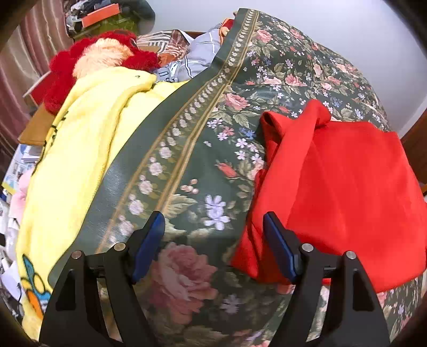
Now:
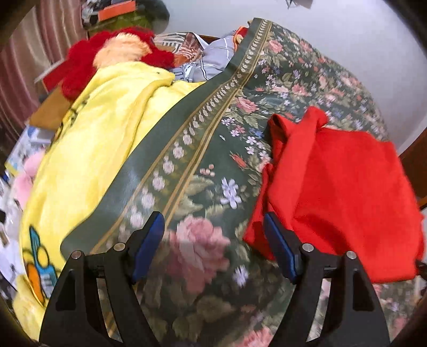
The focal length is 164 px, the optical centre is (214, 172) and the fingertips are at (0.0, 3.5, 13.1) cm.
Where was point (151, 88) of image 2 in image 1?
[125, 97]
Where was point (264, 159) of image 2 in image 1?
[257, 163]
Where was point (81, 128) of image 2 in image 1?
[61, 147]
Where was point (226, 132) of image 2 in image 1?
[212, 137]
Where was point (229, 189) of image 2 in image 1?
[214, 208]
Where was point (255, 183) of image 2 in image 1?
[246, 195]
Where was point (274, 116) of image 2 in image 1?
[266, 114]
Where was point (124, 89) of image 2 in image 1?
[99, 100]
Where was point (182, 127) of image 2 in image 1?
[159, 137]
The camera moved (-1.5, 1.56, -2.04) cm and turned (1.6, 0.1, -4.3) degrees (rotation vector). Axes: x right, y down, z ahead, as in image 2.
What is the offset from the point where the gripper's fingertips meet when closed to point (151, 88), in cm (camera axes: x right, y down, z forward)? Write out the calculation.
Same point in image 1: (125, 97)
Lens distortion: too large to triangulate
Depth ≈ 16.7 cm
Right of the camera ≈ -7.4 cm
Down from the camera ≈ -9.9 cm
Offset = (right, down, depth) − fingertips = (-7.4, -9.9, 16.7) − (0.0, 3.5, 13.1) = (-7.4, -13.4, 3.6) cm
Is that point where the fingertips would close? no
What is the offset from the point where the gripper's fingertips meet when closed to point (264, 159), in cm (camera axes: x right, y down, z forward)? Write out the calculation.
Same point in image 1: (257, 163)
Lens distortion: small
Without the rotation = (257, 163) rotated by (-1.6, -0.1, 4.3) degrees = (257, 171)
Parallax in y = 171 − 159 = 12 px
Pixels from centre = 171 − 172 = -1 px
Depth = (focal length × move down − pixels from centre × move ahead) ÷ parallax = (164 × 1.56 − (-1) × (-2.04)) ÷ 12 = (255.84 − 2.04) ÷ 12 = 253.8 ÷ 12 = 21.2 cm
Right of the camera ≈ 6.8 cm
Down from the camera ≈ -1.7 cm
Offset = (right, down, depth) − fingertips = (6.8, -1.7, 21.2) − (0.0, 3.5, 13.1) = (6.8, -5.2, 8.1) cm
Is that point where the fingertips would close? no
